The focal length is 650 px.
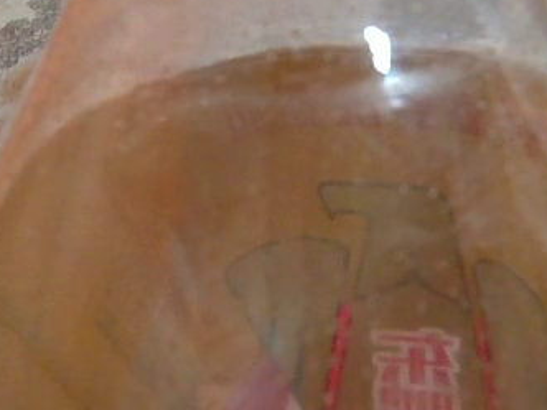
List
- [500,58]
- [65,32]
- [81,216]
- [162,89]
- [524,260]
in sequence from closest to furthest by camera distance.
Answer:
[524,260] < [81,216] < [500,58] < [162,89] < [65,32]

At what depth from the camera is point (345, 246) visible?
8.64 inches

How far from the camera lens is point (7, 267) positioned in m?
0.24

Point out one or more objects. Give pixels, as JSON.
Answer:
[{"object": "bottle", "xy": [325, 335]}]

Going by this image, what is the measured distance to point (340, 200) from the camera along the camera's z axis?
0.24 metres

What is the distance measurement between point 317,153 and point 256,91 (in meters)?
0.05

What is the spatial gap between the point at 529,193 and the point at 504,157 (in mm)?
20

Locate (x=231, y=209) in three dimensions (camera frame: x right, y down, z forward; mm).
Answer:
(-15, 2, 241)

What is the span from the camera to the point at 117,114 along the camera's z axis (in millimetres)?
294

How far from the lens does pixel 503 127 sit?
0.25m

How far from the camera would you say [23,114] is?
30.8 cm

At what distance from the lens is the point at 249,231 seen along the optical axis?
0.23 meters

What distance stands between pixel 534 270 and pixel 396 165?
0.07 metres

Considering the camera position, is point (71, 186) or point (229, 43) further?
point (229, 43)

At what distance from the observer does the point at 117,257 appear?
0.762ft

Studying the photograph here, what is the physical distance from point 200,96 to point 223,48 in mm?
36

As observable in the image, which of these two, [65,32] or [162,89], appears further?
[65,32]

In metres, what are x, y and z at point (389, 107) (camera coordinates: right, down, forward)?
(0.049, -0.041, 0.268)
